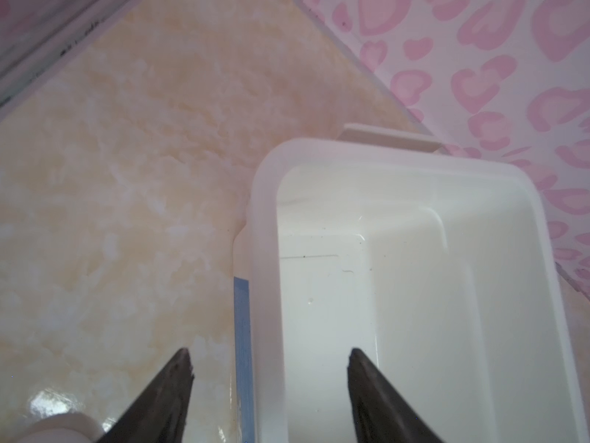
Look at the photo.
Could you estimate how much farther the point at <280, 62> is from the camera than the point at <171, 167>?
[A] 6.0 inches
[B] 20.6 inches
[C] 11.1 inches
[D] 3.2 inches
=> D
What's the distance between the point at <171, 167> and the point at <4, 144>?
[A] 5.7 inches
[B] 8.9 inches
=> A
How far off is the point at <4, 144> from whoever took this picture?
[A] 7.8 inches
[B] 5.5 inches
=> A
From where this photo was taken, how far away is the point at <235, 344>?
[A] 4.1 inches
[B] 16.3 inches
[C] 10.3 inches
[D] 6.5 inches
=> C
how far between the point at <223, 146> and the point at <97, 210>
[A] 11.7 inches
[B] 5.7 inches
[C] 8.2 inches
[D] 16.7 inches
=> B
